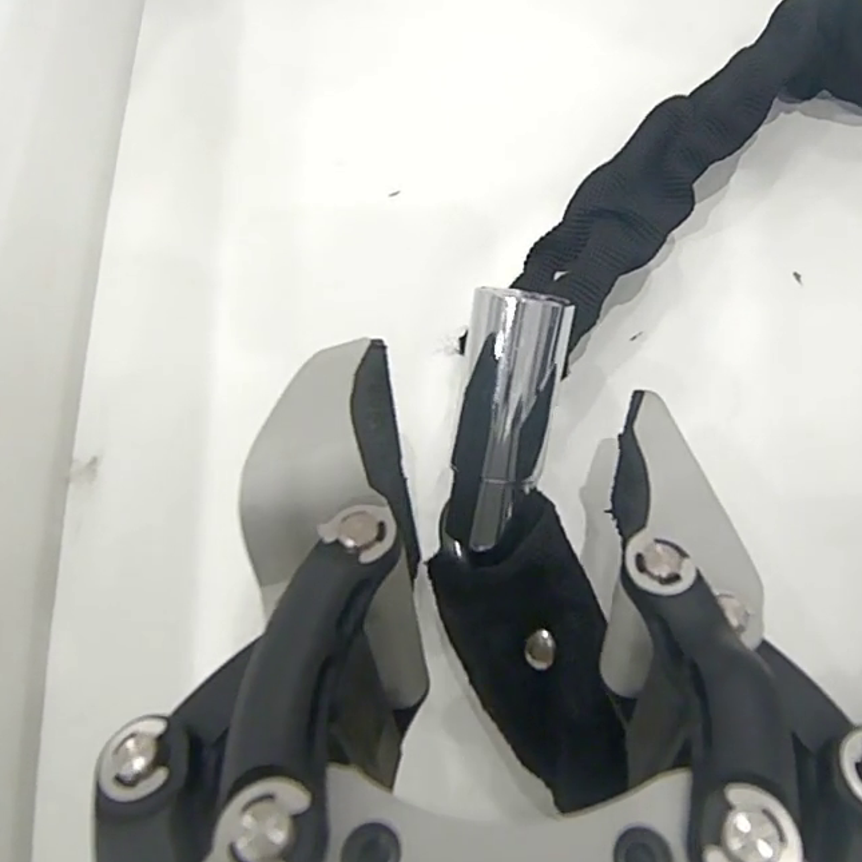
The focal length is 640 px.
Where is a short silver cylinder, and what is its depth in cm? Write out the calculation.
Pixel: (527, 329)
Endpoints: (486, 551), (526, 291)
Apparent size = √((526 - 486)² + (551 - 291)²) = 263 px
Real size ≈ 4.7 cm
Depth = focal length × real size / apparent size = 640 × 4.7 / 263 = 11.4 cm
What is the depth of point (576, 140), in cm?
18.1
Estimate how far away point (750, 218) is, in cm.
17.2
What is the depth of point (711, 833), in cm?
5.8
